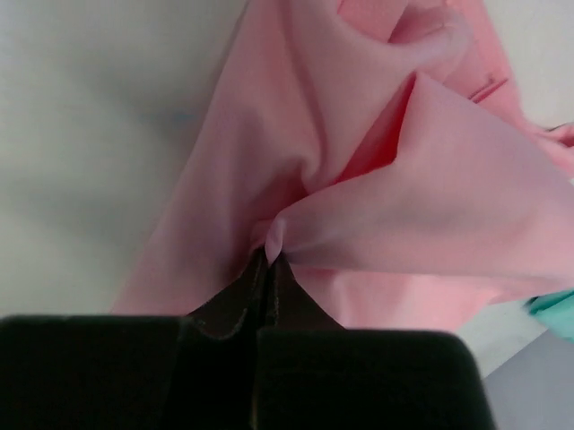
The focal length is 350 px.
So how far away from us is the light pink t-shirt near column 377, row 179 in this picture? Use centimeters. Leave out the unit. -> 13.3
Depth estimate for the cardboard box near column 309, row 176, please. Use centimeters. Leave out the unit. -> Not visible
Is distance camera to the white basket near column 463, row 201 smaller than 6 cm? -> White basket not visible
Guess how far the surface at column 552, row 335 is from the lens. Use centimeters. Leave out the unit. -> 63.0
